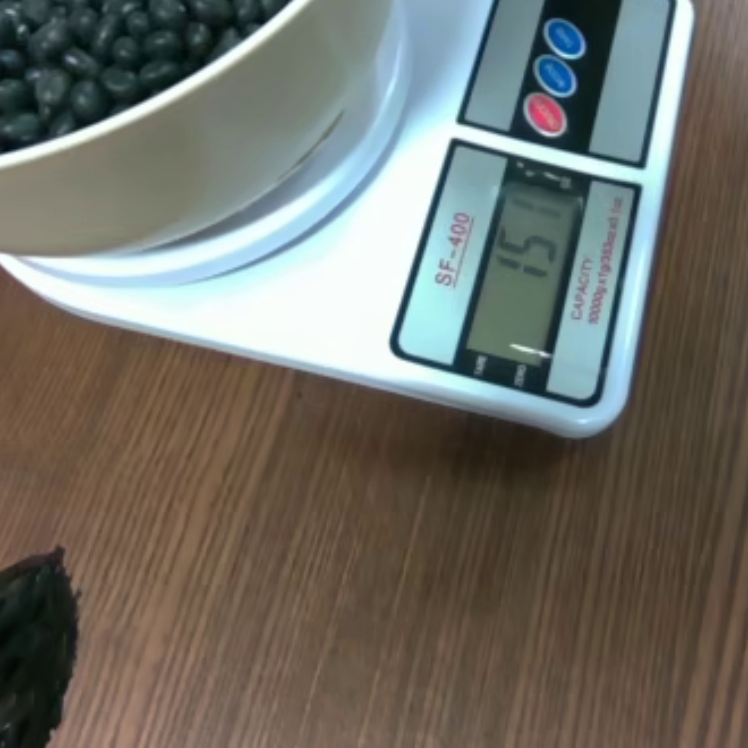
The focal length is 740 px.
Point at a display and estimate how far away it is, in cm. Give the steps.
Position in the image: (515, 307)
Opposite edges: (489, 265), (560, 282)
Size in pixels = sqrt((560 - 489)^2 + (282 - 265)^2) = 73 px
True size ≈ 2.0 cm
Distance = focal length * true size / size in pixels = 740 * 2.0 / 73 = 20.3 cm
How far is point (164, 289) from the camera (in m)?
0.20
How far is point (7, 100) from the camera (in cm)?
18.4
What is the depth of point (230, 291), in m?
0.20
